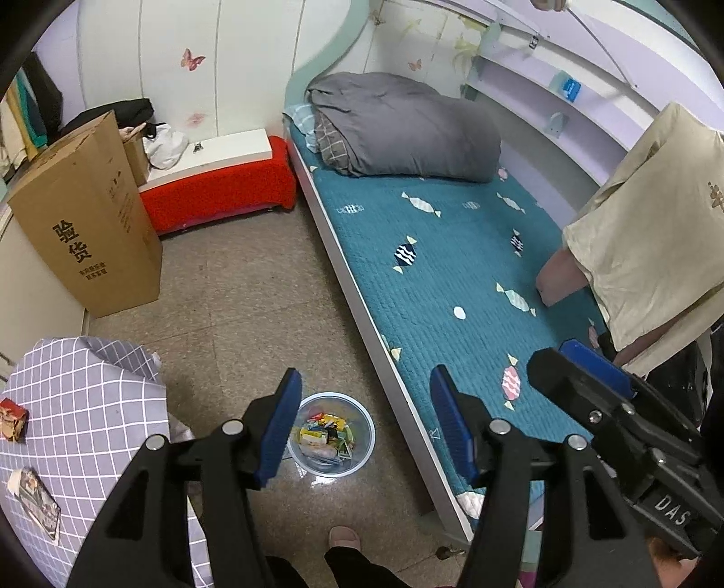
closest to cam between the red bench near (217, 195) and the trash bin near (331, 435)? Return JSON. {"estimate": "trash bin"}
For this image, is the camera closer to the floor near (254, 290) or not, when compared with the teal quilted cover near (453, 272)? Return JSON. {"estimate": false}
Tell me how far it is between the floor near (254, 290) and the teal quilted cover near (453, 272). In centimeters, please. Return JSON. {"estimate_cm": 84.4}
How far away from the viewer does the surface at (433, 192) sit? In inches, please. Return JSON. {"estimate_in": 42.9}
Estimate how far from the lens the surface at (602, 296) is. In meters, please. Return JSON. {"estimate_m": 0.511}
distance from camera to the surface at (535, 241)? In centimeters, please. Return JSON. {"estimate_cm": 106.3}
